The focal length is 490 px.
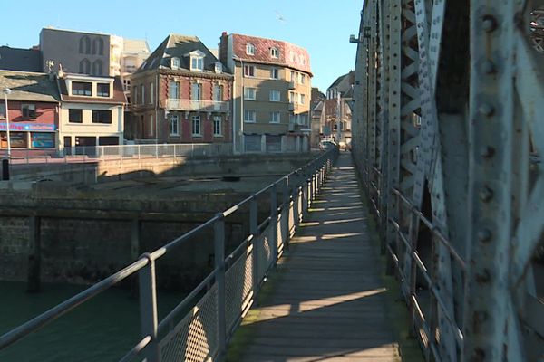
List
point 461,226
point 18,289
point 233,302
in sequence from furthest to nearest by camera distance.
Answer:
point 18,289 → point 233,302 → point 461,226

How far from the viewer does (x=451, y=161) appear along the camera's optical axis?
3305 millimetres

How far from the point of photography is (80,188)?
27.0 metres

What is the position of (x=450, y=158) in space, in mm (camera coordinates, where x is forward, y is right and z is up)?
(3305, 1190, 148)

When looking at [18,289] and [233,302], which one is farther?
[18,289]

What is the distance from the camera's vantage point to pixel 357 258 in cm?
781

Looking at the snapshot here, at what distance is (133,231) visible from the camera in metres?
17.5

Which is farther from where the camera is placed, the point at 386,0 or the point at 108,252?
the point at 108,252

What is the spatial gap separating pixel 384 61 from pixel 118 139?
43.9m

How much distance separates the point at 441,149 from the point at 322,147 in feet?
205

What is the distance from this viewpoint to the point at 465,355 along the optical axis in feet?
7.31

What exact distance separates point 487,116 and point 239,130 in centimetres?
5400

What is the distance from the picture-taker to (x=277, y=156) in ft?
153

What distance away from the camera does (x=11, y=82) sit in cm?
4409

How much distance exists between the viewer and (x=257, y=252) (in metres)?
5.67

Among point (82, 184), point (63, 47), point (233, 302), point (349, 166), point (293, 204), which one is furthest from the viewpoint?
point (63, 47)

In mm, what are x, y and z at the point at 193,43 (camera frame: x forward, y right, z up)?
(55938, -8867, 15530)

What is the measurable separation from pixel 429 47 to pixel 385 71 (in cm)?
396

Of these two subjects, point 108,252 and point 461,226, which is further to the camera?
point 108,252

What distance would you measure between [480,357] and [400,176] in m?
4.49

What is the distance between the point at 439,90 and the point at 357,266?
4.26 metres

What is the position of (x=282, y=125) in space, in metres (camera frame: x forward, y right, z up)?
(59.12, 1.25, 6.66)

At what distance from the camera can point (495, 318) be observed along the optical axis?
2.02 meters
